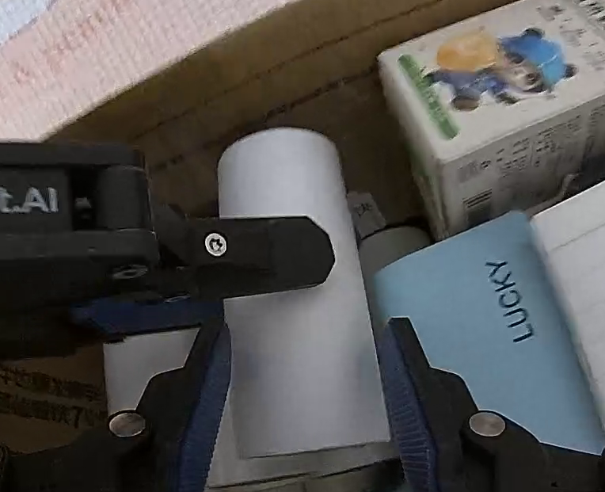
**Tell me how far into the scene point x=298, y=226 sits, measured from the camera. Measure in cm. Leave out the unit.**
11.9

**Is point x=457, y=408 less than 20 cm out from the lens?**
yep

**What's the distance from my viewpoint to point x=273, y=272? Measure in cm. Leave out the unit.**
11.5

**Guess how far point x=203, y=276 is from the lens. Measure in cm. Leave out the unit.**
10.6

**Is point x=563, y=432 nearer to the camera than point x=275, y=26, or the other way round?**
point x=563, y=432

